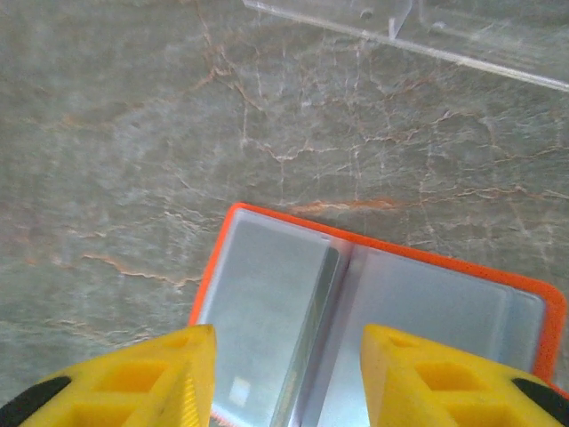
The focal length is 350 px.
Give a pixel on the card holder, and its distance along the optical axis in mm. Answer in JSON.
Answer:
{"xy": [391, 298], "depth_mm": 133}

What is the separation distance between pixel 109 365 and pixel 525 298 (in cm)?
13.0

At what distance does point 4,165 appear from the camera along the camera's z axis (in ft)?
0.877

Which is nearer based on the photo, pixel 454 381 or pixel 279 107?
pixel 454 381

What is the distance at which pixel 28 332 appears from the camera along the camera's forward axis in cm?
22.3

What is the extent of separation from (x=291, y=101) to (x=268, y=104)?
14 millimetres

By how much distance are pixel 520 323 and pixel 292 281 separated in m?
0.087

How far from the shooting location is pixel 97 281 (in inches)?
8.31

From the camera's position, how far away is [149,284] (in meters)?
0.197

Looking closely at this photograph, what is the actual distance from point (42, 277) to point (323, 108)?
0.693 feet

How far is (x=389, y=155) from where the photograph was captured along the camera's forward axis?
163 millimetres

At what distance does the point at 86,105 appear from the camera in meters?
0.247

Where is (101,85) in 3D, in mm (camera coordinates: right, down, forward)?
(-133, -89, 246)

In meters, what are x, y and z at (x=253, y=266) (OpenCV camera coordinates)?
(-0.016, 0.026, 0.164)

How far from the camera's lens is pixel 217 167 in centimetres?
19.7

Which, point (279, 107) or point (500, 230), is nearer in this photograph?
point (500, 230)

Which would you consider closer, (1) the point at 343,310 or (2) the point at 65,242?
(1) the point at 343,310

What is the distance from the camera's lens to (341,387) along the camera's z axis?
13.4 centimetres
